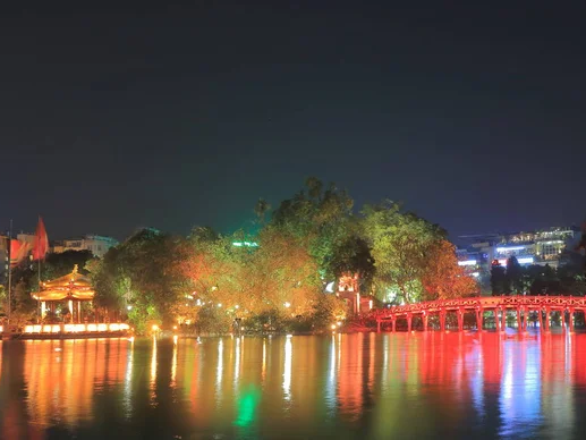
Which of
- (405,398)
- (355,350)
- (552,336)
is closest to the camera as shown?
(405,398)

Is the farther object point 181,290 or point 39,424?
point 181,290

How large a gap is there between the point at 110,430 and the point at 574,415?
11422 mm

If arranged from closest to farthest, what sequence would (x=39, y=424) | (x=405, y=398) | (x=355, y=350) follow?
(x=39, y=424) → (x=405, y=398) → (x=355, y=350)

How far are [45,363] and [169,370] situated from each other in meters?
7.88

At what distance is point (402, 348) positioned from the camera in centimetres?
4735

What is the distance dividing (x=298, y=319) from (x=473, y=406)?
52665mm

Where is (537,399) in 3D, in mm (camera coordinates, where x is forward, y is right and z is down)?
(22028, 7065, 5186)

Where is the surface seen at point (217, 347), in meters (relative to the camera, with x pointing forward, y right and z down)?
(48.79, -4.83, 8.11)

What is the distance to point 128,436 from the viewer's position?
55.9 feet

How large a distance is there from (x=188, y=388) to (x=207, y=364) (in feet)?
31.8

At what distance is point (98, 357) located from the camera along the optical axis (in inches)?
1567

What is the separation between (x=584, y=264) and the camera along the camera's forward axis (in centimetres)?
4613

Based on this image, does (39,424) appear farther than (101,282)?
No

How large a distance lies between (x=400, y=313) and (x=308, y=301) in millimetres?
10923

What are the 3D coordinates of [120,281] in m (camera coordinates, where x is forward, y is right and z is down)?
(71.80, -16.08, 5.77)

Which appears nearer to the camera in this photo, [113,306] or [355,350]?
[355,350]

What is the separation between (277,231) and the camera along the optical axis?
249ft

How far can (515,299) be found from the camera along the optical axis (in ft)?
253

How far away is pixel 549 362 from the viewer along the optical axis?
3577cm

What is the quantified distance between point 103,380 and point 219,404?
26.2 ft

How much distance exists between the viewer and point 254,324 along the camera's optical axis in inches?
2775

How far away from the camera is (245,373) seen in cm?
3040
